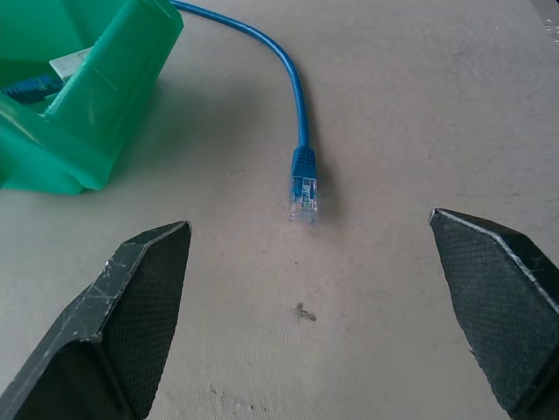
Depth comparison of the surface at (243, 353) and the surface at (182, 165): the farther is the surface at (182, 165).
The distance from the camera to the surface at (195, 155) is 0.18 m.
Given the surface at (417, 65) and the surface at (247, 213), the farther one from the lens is the surface at (417, 65).
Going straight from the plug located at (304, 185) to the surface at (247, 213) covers 0.03 m.
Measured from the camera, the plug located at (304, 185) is 0.16 m away.
